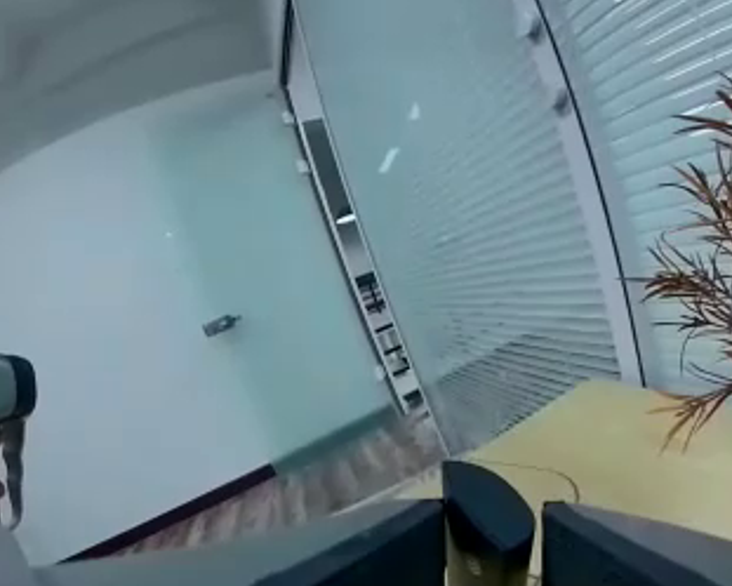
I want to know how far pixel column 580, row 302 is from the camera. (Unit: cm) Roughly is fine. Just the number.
43
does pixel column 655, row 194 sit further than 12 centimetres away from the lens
yep
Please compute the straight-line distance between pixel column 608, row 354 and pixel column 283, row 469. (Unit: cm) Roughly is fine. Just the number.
235
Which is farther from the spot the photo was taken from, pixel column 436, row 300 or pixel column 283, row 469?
pixel column 283, row 469
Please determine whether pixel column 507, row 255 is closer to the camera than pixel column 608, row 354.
nope
